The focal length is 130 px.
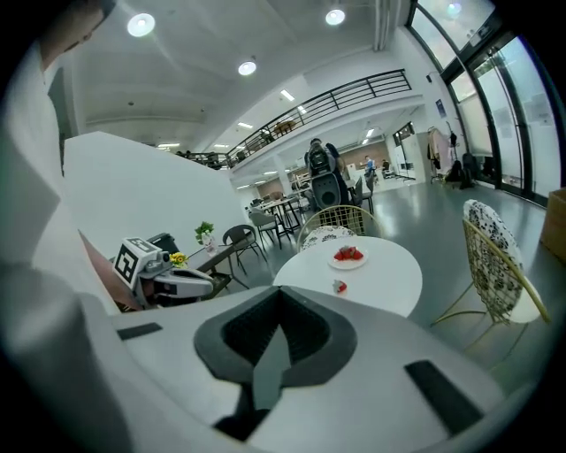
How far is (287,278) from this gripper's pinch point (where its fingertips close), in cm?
38.8

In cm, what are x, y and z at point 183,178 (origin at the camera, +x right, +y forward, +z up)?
(-227.8, 262.6, 103.7)

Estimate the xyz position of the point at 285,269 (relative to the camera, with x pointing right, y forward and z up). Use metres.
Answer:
(0.014, 0.527, -0.189)

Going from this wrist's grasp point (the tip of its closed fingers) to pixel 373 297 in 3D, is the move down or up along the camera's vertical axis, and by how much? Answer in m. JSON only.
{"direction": "down", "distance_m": 0.128}

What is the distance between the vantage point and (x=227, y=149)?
18.786 ft

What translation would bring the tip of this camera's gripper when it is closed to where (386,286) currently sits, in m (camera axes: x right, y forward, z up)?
(0.276, 0.169, -0.110)

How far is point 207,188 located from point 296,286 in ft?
11.89

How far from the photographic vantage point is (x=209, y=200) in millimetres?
3190

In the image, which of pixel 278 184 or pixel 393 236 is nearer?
pixel 393 236

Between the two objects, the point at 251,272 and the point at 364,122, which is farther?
the point at 364,122

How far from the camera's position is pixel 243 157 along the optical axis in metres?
5.51

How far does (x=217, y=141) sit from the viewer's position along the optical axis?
5419mm

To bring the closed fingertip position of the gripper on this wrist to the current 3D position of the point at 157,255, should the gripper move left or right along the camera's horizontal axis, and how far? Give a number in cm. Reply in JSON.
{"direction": "left", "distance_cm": 22.9}

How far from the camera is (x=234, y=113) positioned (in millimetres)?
4333

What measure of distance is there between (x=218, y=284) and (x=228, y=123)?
20.063ft

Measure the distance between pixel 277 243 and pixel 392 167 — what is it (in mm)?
5321

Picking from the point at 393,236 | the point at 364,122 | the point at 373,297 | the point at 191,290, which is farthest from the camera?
the point at 364,122

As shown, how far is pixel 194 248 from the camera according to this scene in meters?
2.52

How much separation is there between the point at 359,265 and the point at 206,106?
21.660ft

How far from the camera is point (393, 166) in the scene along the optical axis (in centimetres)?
414.7

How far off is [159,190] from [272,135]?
4.48 metres

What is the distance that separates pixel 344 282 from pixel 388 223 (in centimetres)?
221.7

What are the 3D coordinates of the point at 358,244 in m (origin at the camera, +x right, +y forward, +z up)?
(0.317, 0.505, -0.090)

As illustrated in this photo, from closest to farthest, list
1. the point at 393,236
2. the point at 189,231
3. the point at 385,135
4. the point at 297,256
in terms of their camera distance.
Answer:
1. the point at 297,256
2. the point at 393,236
3. the point at 189,231
4. the point at 385,135

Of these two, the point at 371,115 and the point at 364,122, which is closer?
the point at 371,115

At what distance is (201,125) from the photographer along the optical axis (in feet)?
14.75

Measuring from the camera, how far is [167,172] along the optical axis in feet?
7.51
